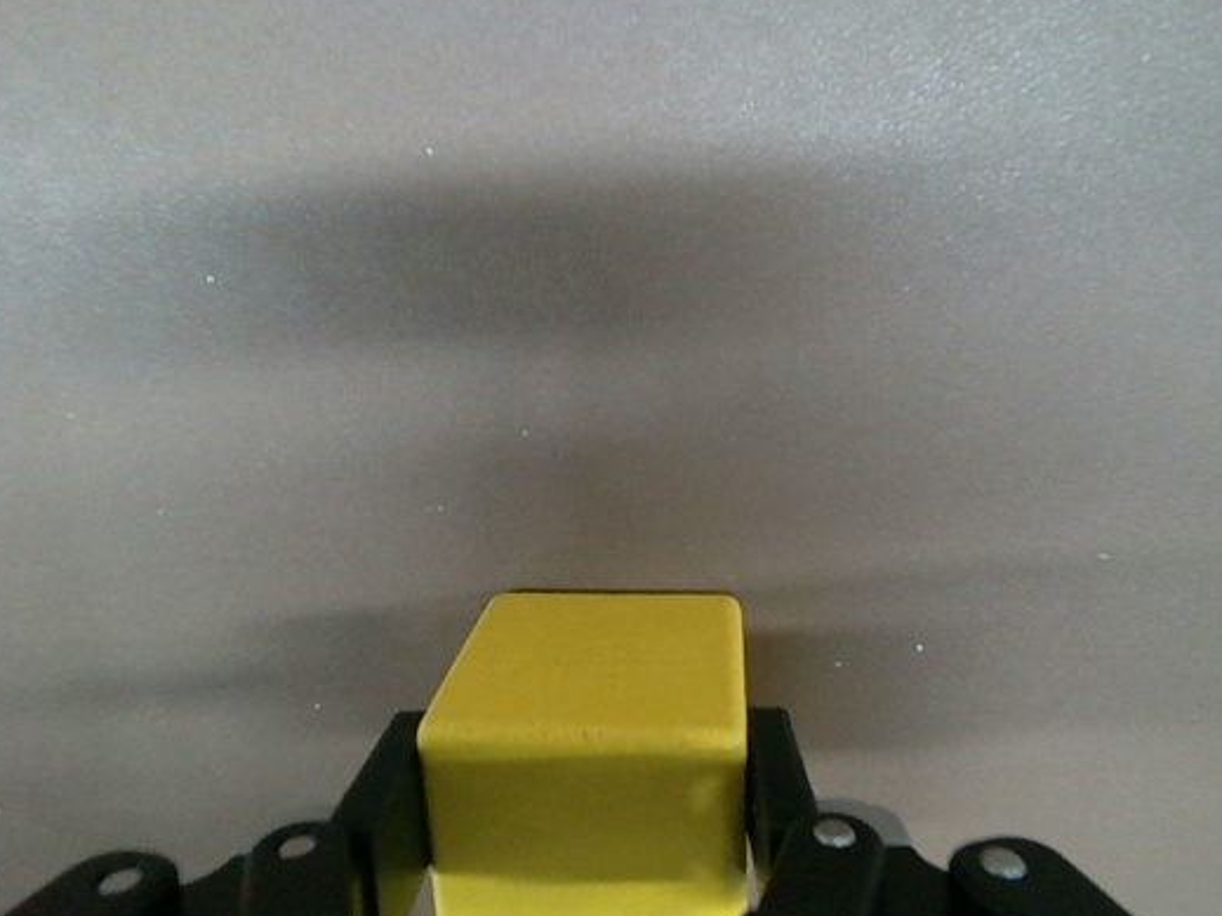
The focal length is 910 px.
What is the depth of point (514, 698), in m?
0.14
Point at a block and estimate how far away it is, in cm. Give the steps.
Location: (582, 766)
Edges: (424, 790), (745, 790)
Size in the image = 745 - 424 = 321 px
Physical size ≈ 4.8 cm
Depth = focal length × physical size / size in the image = 910 × 4.8 / 321 = 13.6 cm
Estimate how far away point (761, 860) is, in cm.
12.8
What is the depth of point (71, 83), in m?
0.17
